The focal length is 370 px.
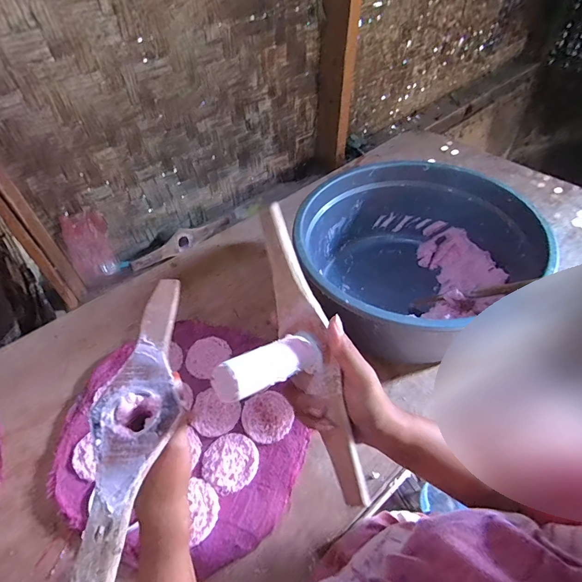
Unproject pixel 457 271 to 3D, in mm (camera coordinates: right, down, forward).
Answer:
(329, -39, 733)

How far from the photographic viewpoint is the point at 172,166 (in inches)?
36.85

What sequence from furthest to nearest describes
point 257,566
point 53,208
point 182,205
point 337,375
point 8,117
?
point 182,205, point 53,208, point 8,117, point 257,566, point 337,375

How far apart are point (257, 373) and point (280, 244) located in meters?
0.13

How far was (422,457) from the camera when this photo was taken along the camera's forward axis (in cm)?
35.8

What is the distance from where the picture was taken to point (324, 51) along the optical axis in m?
0.98

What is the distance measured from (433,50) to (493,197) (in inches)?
35.78

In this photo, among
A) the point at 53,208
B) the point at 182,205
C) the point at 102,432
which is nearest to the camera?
the point at 102,432

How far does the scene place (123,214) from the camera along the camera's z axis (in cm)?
91.4

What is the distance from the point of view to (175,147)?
35.81 inches

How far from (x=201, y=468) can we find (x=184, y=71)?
2.633 feet

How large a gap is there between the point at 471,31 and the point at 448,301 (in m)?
1.26

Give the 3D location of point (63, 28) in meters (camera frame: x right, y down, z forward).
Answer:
(-0.396, -0.457, 0.644)

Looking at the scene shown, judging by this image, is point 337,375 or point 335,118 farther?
point 335,118

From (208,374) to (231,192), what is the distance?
0.64 meters

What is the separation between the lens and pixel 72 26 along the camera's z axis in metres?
0.65

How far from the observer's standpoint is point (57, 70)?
0.67m

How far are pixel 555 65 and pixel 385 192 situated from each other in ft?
5.08

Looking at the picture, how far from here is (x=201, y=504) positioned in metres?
0.50

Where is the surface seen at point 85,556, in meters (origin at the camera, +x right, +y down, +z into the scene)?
(-0.132, 0.170, 0.237)

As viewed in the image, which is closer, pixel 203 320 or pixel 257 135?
pixel 203 320

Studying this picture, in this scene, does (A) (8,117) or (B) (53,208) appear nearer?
(A) (8,117)

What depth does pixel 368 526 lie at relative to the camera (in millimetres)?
481
